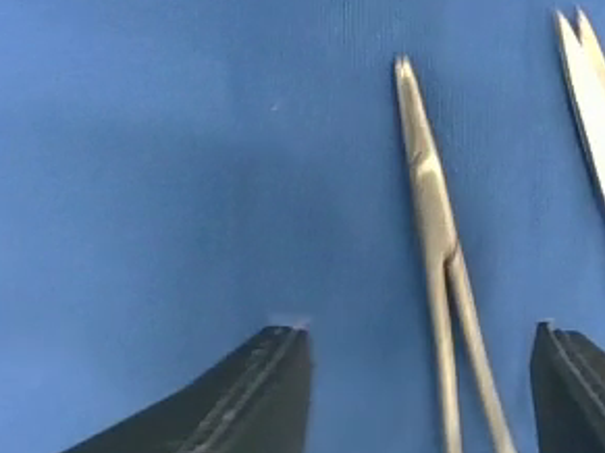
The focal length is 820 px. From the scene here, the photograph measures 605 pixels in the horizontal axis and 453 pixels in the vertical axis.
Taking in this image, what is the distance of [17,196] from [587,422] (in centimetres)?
10.7

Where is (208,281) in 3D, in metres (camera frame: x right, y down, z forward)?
(-0.018, 0.011, 0.169)

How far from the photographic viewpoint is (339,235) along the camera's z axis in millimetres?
173

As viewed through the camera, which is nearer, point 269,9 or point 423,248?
point 269,9

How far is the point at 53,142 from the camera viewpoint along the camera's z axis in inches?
6.01

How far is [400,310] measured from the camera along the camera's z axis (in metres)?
0.182

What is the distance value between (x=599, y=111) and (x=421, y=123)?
0.140 feet

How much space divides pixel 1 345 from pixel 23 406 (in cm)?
1.4

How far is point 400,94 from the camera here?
16.6cm

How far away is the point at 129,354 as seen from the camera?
16.9 cm

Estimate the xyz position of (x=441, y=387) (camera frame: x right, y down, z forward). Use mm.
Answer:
(33, 38, 190)

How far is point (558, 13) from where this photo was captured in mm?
168

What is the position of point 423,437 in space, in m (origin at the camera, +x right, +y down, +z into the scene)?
(0.029, 0.051, 0.195)

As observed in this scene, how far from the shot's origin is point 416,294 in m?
0.182

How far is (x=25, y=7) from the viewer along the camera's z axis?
14.5 centimetres

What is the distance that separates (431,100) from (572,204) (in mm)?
45

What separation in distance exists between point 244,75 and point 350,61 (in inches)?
0.83

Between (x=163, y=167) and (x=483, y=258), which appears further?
(x=483, y=258)

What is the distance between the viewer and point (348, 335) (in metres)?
0.181

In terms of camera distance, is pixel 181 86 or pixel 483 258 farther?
pixel 483 258
